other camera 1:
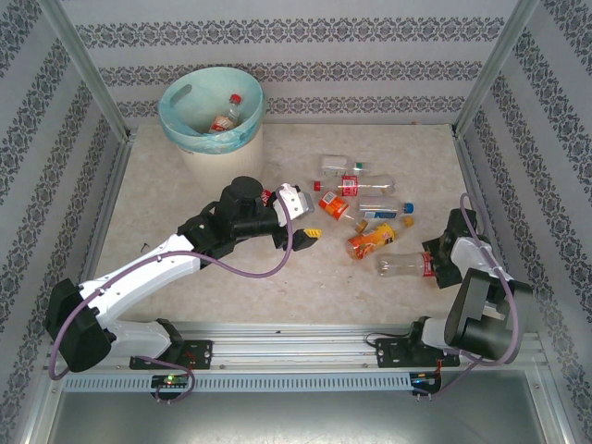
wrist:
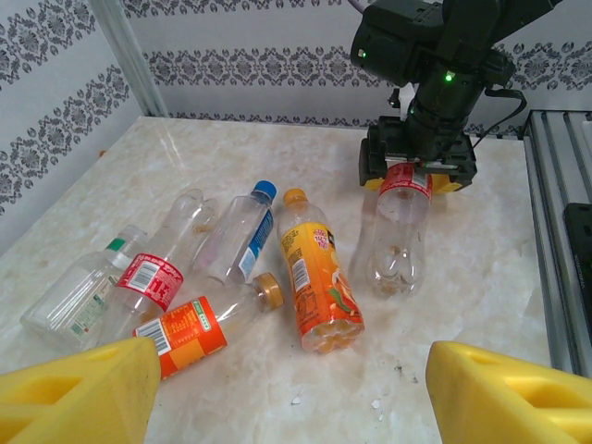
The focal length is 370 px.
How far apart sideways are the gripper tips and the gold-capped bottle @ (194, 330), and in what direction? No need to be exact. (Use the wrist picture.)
left by 9 cm
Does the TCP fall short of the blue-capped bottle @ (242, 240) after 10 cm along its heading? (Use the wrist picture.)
yep
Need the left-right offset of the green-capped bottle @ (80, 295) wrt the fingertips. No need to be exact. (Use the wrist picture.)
left by 23 cm
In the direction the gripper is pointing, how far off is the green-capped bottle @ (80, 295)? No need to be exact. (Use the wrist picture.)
25 cm
